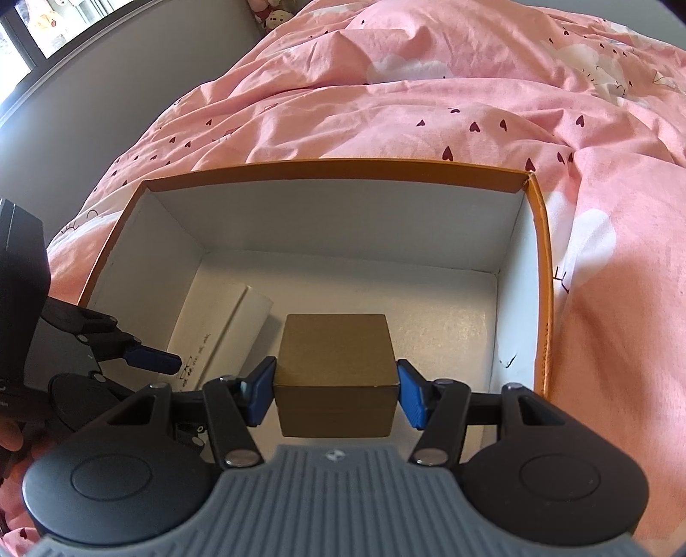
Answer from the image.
From the camera's viewpoint, the farther of the brown cube-shaped cardboard box at <337, 356> and the spot at pixel <336, 13> is the spot at pixel <336, 13>.
From the camera's viewpoint, the farther of the spot at pixel <200, 354> and the spot at pixel <452, 438> is the spot at pixel <200, 354>.
From the camera's viewpoint, the farther of the spot at pixel <335, 12> and the spot at pixel <593, 162> is the spot at pixel <335, 12>.
From the camera's viewpoint, the farther of the spot at pixel <273, 168> and the spot at pixel <419, 63> is the spot at pixel <419, 63>.
The direct distance between the spot at pixel <273, 168> and the brown cube-shaped cardboard box at <337, 356> works out to 13.6 cm.
